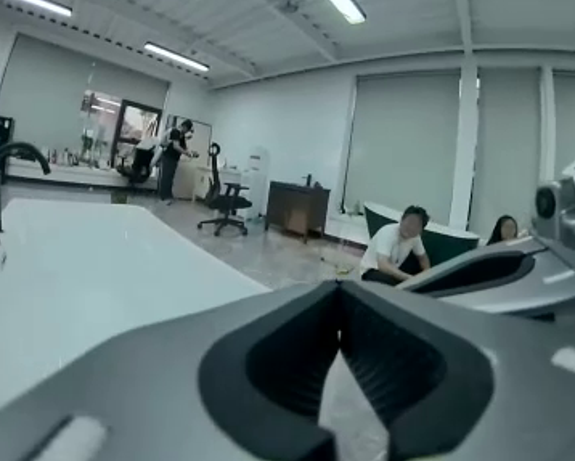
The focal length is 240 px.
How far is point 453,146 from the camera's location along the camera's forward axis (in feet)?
7.439

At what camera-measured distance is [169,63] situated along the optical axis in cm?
394.8

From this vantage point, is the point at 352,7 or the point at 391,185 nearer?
the point at 352,7

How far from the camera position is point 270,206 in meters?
3.456

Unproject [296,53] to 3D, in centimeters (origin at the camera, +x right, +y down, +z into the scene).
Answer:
(3.6, -273.3, 313.6)

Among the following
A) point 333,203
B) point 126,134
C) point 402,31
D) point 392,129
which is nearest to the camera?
point 402,31

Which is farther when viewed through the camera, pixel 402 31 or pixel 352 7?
pixel 402 31

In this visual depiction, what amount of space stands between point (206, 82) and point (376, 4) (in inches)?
161.45

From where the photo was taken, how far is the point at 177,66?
4120 mm

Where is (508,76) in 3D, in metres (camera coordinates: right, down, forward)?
(2.472, -1.637, 1.628)

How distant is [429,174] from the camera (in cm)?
252.1

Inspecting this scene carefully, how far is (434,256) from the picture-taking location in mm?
1989

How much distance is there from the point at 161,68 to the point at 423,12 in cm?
474.2

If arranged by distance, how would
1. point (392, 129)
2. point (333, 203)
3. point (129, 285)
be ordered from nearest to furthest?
point (129, 285) → point (392, 129) → point (333, 203)

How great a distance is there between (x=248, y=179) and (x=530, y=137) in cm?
405.6

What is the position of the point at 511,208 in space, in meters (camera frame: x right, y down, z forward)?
(2.372, -0.108, 1.926)

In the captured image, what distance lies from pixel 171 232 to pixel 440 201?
8.945 feet

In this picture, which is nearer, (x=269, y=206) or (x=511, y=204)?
(x=511, y=204)

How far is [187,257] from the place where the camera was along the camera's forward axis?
0.835 meters

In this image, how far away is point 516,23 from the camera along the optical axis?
1.138 meters

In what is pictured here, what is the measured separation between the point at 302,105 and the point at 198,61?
195.9 centimetres

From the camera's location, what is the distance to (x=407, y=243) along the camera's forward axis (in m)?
1.844

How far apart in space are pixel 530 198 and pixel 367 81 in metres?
2.626
